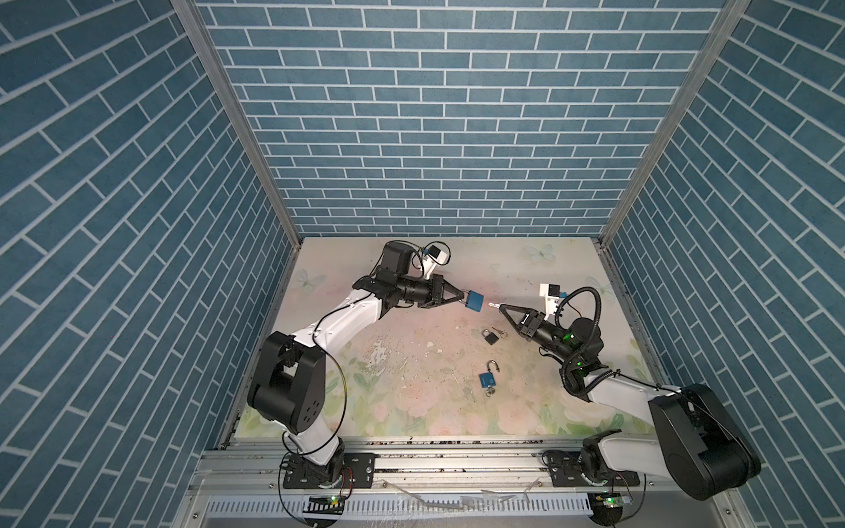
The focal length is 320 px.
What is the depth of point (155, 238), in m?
0.646
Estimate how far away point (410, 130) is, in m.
0.936
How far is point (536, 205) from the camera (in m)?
1.149
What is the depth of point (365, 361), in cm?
93.0
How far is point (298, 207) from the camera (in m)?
1.154
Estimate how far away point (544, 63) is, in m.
0.802
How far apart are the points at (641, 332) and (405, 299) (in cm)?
80.8
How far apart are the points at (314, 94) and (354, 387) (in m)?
0.795
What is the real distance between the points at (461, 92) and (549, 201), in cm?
48.8
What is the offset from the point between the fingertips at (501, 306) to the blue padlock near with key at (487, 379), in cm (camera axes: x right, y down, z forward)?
-2.2, 21.1, 8.4
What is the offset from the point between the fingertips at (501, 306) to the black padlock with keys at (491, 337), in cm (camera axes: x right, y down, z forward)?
0.5, 11.6, 17.9
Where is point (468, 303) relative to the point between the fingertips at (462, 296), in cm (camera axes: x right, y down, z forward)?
1.5, 1.9, 0.0
